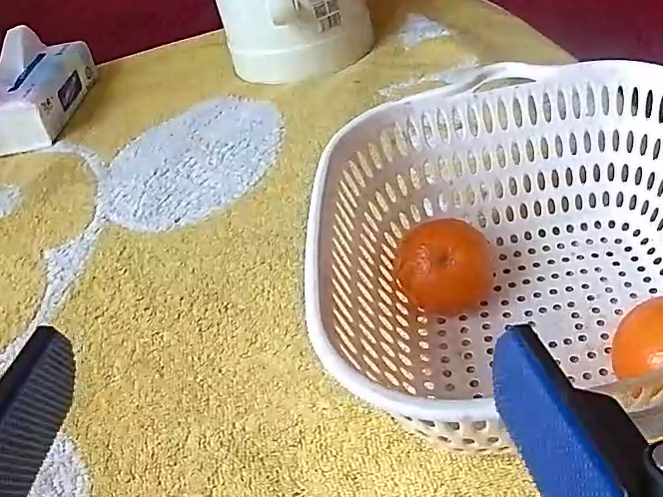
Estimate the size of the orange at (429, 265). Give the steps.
True size ~ 3.8 cm
Opposite edges: (394, 265), (490, 265)
Apparent size = 490 - 394 = 96 px
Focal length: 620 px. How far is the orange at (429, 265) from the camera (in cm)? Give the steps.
Depth = focal length * true size / apparent size = 620 * 3.8 / 96 = 24.5 cm
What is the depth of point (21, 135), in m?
0.498
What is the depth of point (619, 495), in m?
0.064
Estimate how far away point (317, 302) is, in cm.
17.3
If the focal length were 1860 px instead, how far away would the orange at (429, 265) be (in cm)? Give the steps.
Depth = focal length * true size / apparent size = 1860 * 3.8 / 96 = 73.6 cm
